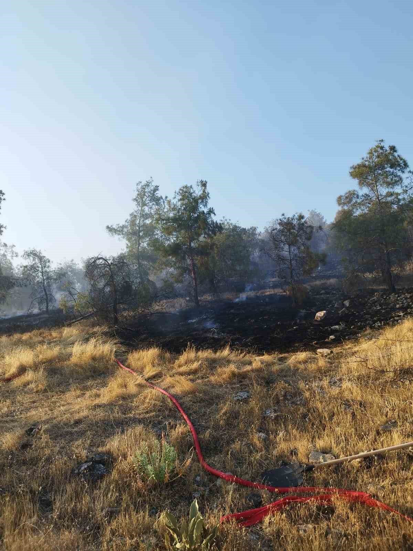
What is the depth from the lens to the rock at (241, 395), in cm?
509.4
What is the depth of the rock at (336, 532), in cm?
221.7
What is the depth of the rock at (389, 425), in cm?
358.6
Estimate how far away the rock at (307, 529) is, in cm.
228.9
